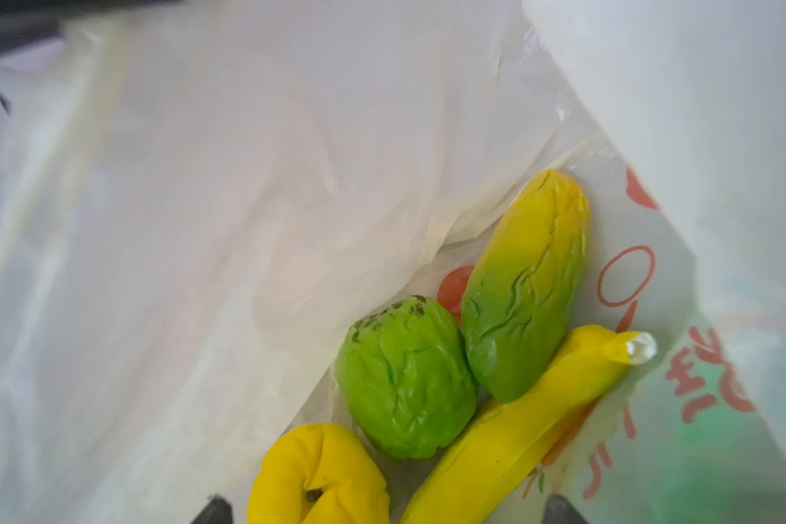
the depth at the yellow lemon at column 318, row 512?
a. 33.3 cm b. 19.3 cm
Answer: b
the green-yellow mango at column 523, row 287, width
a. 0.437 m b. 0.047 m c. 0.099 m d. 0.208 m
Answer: b
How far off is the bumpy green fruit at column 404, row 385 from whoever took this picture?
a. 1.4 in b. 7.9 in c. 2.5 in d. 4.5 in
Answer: b
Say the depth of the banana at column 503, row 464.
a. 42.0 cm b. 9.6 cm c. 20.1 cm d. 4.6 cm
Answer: c
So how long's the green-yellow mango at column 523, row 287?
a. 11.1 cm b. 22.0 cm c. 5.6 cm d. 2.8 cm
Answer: a
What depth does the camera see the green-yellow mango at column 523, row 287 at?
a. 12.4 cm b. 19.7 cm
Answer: b
